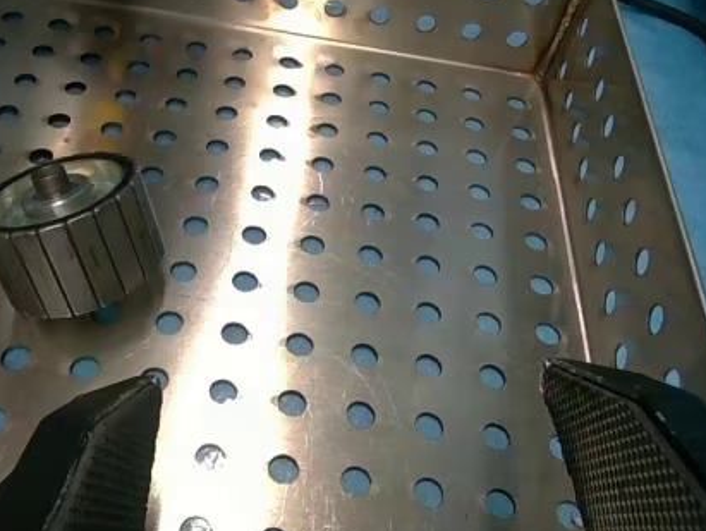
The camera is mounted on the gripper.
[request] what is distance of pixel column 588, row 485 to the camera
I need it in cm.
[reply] 9.6
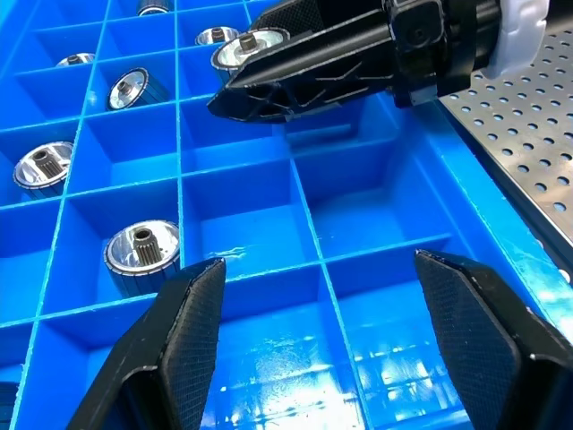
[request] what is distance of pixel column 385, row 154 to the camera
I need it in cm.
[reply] 17.4
